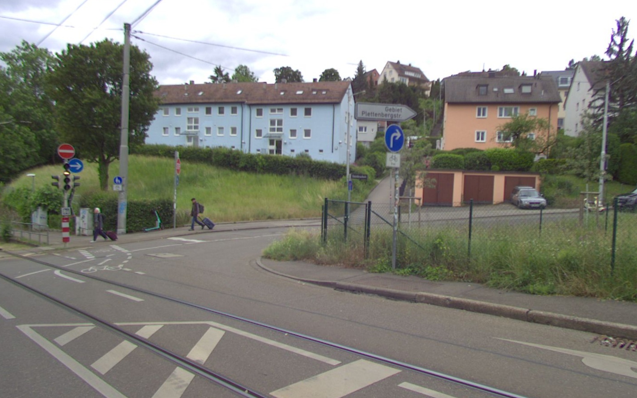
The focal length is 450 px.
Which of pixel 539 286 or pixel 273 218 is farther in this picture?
pixel 273 218

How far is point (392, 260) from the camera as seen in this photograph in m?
10.1

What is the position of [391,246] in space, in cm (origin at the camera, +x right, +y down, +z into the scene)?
(172, 107, 1044)

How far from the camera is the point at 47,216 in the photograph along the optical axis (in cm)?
3171

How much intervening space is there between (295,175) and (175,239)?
25255 millimetres

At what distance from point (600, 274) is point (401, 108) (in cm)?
497

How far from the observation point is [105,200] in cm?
2452

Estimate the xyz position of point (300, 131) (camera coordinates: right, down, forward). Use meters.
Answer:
(-2.24, -8.50, 58.50)

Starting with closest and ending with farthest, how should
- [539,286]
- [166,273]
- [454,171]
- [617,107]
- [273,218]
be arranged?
[539,286]
[166,273]
[273,218]
[454,171]
[617,107]

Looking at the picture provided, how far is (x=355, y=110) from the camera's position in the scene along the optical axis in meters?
9.63

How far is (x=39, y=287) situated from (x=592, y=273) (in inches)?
414

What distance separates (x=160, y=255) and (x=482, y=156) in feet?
117

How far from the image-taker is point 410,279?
8.92m

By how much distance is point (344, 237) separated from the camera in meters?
12.5

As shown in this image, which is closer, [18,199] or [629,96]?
[18,199]

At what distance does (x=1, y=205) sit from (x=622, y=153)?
182ft

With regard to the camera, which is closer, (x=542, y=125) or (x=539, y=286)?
(x=539, y=286)

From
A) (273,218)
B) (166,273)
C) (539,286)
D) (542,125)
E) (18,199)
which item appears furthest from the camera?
(542,125)

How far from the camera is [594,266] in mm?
7471

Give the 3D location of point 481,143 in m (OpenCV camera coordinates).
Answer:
(19.24, -6.33, 52.69)

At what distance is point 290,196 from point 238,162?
14187 mm

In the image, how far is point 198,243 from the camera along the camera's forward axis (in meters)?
18.9

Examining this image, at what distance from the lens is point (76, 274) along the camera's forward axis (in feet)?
36.7
